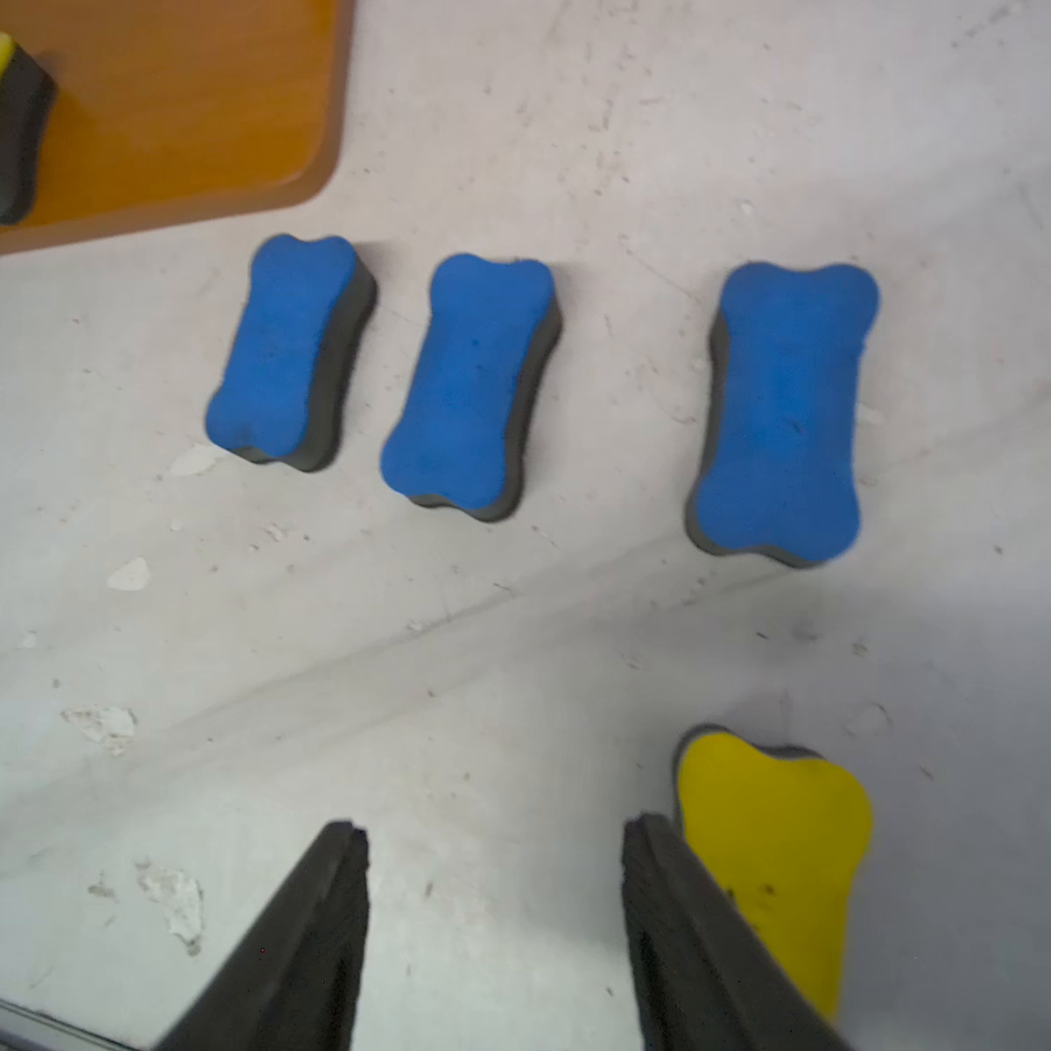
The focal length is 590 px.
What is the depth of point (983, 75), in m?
0.17
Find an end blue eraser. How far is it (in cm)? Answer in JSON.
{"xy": [274, 410], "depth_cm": 17.9}
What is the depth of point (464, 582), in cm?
17.5
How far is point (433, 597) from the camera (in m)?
0.18
